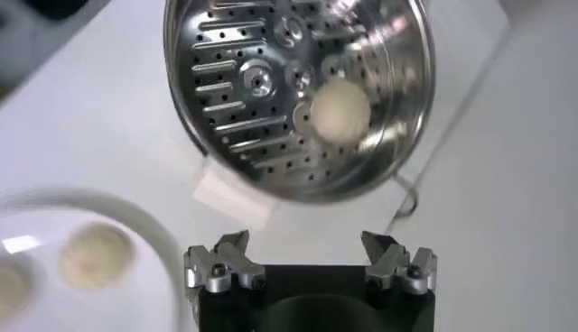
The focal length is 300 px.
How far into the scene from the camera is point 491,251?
0.654 m

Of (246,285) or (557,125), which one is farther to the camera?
(557,125)

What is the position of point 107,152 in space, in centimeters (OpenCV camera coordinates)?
(-26.5, -2.1, 42.2)

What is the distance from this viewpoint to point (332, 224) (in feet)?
1.746

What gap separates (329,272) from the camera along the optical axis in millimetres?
159

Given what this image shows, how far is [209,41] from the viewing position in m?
0.340

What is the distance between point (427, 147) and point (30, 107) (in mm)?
670

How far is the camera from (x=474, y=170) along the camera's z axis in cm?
65.2

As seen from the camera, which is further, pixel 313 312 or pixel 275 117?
pixel 275 117

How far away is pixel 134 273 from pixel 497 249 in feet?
2.392

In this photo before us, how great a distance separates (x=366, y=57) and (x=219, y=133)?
222 mm

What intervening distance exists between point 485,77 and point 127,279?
0.815 meters

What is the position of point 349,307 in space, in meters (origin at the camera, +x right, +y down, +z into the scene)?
(0.026, 0.063, 0.132)

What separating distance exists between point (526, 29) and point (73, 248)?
39.15 inches

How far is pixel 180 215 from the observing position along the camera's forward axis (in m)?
0.449

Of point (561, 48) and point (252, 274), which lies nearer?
point (252, 274)

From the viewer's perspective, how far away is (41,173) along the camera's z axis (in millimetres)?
395

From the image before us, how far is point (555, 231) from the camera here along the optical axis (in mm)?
725

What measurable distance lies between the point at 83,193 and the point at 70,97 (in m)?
0.135

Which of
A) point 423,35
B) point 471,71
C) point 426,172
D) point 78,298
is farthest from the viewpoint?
point 471,71

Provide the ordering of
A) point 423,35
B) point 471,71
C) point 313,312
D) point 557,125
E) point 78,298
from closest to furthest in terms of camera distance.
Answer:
point 313,312
point 423,35
point 78,298
point 471,71
point 557,125

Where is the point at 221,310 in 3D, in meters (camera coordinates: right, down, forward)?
(-0.031, 0.063, 0.130)

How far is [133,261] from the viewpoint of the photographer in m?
0.415
